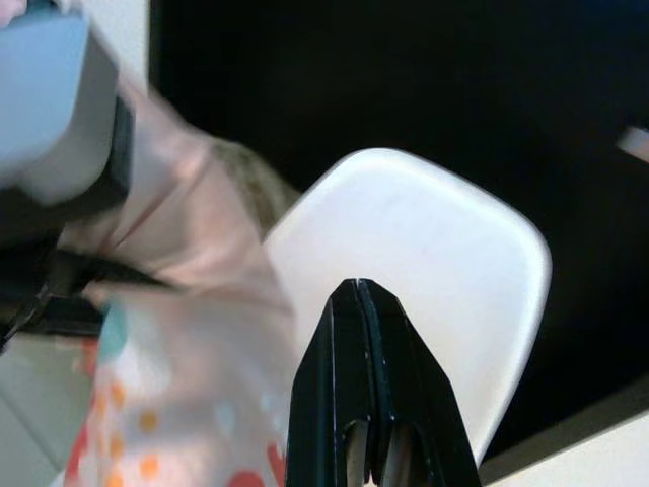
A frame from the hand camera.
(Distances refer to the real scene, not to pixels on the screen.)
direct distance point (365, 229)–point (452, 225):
0.09 metres
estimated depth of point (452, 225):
0.41 metres
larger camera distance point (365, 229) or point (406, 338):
Point (365, 229)
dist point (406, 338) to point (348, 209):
0.36 metres
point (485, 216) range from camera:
0.40 metres
